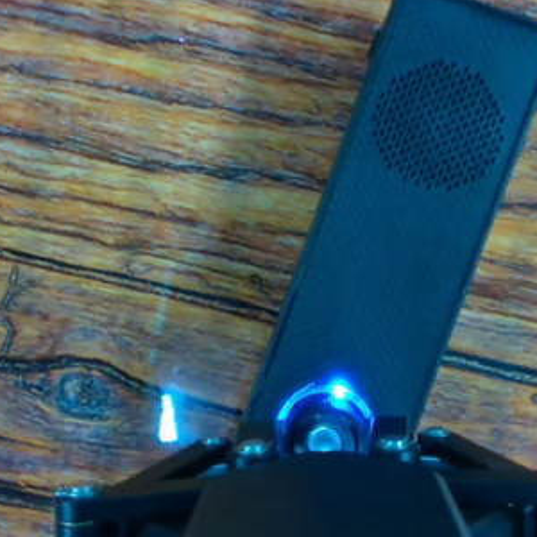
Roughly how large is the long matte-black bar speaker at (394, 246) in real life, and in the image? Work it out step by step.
Real span ≈ 14.0 cm
Opposite edges: (347, 383), (480, 3)
Span in pixels = √((480 - 347)² + (383 - 3)²) = 403 px
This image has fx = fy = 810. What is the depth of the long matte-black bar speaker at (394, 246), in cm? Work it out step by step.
Depth = focal length × real span / span in pixels = 810 × 14.0 / 403 = 28.1 cm
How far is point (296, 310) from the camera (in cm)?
28.4
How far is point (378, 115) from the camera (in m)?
0.279
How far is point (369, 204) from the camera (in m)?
0.281
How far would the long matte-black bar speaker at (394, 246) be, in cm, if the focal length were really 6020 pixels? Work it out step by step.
Depth = focal length × real span / span in pixels = 6020 × 14.0 / 403 = 209.1 cm
